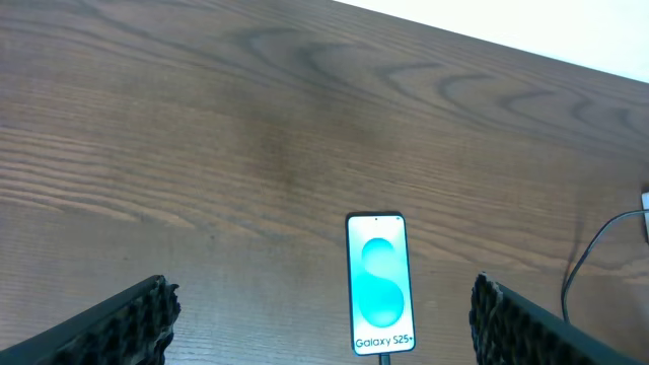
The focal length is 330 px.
The estimated depth of the spot at pixel <571, 34> from the camera is 0.495 metres.
The depth of the spot at pixel <297, 265> is 0.380 metres.
The depth at the spot at pixel <109, 295> is 0.334 metres.
The camera sees the spot at pixel <103, 276> at a depth of 0.337 metres.
The real-world distance between the spot at pixel <103, 276> and the spot at pixel <297, 265> is approximately 0.201 metres.
